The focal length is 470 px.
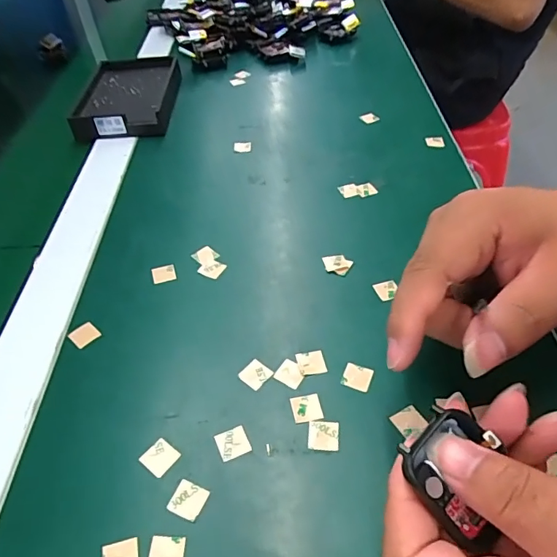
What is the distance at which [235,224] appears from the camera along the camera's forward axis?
36.3cm

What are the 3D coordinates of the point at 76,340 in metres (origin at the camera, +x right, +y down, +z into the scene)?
(-0.125, 0.038, 0.286)

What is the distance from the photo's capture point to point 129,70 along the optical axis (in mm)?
531

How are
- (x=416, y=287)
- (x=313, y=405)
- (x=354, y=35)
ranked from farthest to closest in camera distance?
(x=354, y=35) → (x=313, y=405) → (x=416, y=287)

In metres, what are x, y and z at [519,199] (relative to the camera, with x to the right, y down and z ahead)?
(0.109, -0.036, 0.214)

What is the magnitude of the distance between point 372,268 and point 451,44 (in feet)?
2.452

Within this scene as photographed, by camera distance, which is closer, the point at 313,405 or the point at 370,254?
the point at 313,405

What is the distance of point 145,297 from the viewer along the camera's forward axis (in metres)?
0.309

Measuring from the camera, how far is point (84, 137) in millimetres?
456

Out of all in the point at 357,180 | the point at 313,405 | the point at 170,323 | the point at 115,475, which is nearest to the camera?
the point at 115,475

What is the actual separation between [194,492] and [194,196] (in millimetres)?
243

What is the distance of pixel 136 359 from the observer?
0.909ft

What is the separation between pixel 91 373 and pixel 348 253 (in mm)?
186

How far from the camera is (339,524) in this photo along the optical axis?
8.22 inches

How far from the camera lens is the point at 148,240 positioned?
1.137ft

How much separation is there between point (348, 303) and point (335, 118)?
24.5 centimetres

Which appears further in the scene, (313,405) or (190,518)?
(313,405)

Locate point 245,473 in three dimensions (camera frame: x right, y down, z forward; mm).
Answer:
(-16, 96, 226)

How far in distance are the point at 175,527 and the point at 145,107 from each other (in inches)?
15.52

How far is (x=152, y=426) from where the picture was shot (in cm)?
24.5

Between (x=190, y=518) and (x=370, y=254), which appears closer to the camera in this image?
(x=190, y=518)

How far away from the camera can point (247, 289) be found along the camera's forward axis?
314 millimetres

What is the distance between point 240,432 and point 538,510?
0.140 meters
